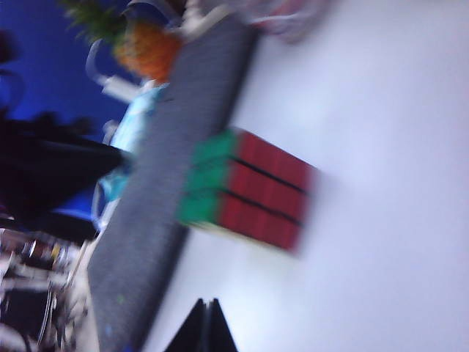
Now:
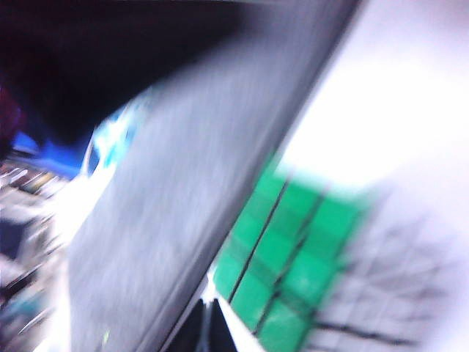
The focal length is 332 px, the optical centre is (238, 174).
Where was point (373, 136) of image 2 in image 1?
[267, 117]
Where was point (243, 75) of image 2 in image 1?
[198, 102]
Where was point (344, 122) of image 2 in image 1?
[255, 115]
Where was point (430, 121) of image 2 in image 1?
[290, 101]
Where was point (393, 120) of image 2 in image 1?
[276, 106]
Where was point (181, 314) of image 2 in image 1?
[172, 271]
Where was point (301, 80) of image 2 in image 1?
[229, 96]
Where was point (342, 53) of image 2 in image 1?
[253, 75]
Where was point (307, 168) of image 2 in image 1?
hidden
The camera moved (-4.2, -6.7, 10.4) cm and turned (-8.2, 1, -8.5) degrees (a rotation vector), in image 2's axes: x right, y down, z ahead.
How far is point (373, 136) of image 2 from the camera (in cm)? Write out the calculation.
In image 1: (267, 117)
Lens distortion: small
Without the rotation = (267, 117) rotated by (8.2, -1, 8.5) degrees = (274, 72)
Disparity in x = 274 - 373 = -99 px
Pixels from centre = 274 - 238 = 36 px
Depth = (focal length * move right - pixels from centre * move ahead) / disparity = (332 * (-4.2) - 36 * 10.4) / (-99) = (-1394.4 - 374.4) / (-99) = -1768.8 / (-99) = 17.9 cm
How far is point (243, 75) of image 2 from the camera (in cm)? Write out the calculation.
In image 1: (198, 102)
Lens distortion: small
Without the rotation = (198, 102) rotated by (8.2, -1, 8.5) degrees = (205, 44)
Disparity in x = 205 - 243 = -38 px
Pixels from centre = 205 - 238 = -33 px
Depth = (focal length * move right - pixels from centre * move ahead) / disparity = (332 * (-4.2) - (-33) * 10.4) / (-38) = (-1394.4 - (-343.2)) / (-38) = -1051.2 / (-38) = 27.7 cm
